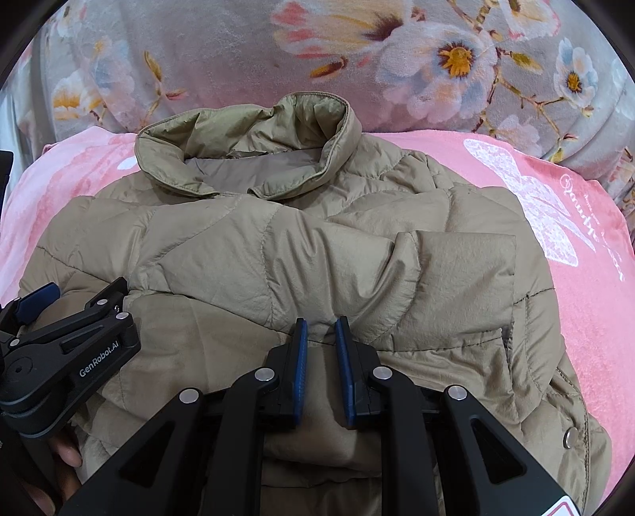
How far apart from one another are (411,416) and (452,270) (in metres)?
0.07

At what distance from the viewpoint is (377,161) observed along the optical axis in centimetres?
19.6

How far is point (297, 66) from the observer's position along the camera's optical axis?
0.816 ft

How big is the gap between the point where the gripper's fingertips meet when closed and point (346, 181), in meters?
0.12

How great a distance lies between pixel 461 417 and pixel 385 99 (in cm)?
38.5

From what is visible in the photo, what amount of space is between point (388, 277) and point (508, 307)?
2.45 inches

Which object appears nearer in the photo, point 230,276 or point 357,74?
point 230,276

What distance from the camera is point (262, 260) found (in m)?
0.12

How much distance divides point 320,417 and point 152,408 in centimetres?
7.1

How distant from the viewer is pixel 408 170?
18.4 centimetres

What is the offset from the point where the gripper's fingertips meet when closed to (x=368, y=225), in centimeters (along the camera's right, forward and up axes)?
(2.8, 1.3, 6.1)

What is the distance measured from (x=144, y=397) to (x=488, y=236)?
17.7 cm

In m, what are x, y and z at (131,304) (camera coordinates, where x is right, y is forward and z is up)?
(-0.105, 0.108, -0.021)

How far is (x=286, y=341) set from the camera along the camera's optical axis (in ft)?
0.36

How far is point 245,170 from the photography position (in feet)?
0.73

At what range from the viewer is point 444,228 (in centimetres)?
13.5

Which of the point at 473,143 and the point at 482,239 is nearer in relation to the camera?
the point at 482,239

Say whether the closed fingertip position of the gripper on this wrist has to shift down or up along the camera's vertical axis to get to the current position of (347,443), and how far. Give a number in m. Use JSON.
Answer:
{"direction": "down", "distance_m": 0.021}

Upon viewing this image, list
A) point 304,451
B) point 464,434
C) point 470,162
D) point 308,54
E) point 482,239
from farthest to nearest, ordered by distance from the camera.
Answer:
point 470,162 > point 308,54 > point 482,239 > point 304,451 > point 464,434

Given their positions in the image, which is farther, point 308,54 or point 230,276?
point 308,54

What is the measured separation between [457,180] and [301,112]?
6.31 inches

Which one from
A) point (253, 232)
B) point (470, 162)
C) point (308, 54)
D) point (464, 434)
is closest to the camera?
point (464, 434)

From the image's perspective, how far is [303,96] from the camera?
194 mm

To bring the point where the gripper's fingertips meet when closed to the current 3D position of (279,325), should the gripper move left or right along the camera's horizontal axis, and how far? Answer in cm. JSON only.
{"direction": "left", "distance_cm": 2.0}

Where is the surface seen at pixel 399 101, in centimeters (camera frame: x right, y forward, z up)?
(12.2, 29.7, 25.1)

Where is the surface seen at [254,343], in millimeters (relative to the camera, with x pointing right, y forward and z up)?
(-29, 104, -34)

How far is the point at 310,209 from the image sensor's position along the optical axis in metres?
0.18
